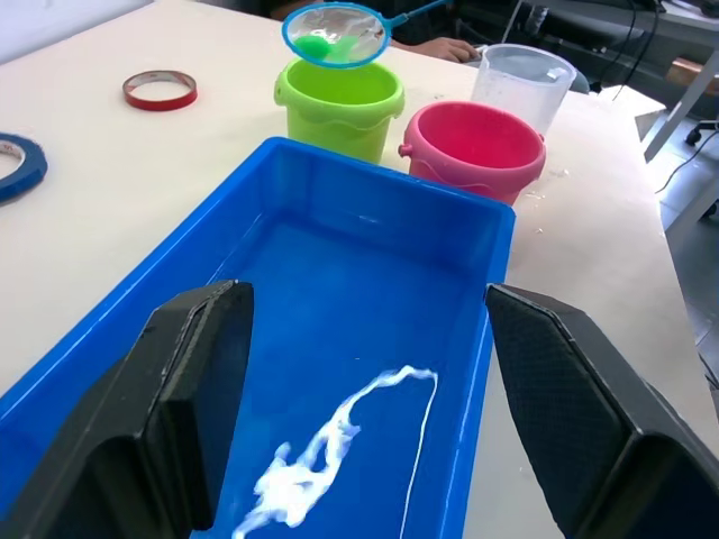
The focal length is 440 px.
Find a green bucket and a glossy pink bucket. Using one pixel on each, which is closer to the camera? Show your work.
Green bucket: at (340, 109), depth ≈ 34.0 cm
Glossy pink bucket: at (470, 146), depth ≈ 40.6 cm
Depths: 34.0 < 40.6
Closer: green bucket
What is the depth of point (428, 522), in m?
0.174
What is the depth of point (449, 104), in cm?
37.8
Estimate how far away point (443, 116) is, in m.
0.380
